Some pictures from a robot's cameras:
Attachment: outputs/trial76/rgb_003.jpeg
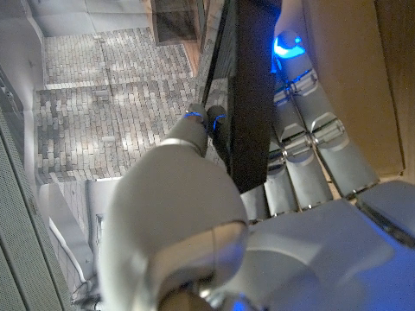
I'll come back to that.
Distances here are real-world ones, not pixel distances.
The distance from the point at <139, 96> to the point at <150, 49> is 0.131 metres.
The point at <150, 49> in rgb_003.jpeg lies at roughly 0.620 metres from the camera.
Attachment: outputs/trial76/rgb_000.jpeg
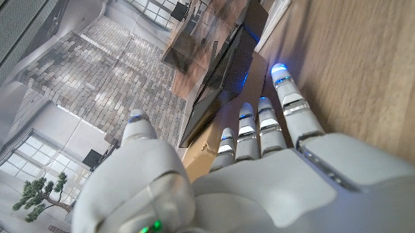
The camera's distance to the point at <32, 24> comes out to 1.284 metres.
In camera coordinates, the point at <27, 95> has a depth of 0.641 metres.
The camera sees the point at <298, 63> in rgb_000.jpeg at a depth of 0.219 metres.
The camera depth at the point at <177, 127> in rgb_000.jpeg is 0.716 metres.
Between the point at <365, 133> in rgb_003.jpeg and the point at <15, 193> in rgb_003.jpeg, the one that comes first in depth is the point at <365, 133> in rgb_003.jpeg.
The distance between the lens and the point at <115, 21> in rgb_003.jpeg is 0.613 metres.
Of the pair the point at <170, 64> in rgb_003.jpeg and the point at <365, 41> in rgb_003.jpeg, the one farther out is the point at <170, 64> in rgb_003.jpeg.
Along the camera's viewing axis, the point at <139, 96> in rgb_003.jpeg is 0.654 metres out.
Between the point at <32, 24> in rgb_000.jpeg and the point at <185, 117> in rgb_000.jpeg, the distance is 1.604 metres.
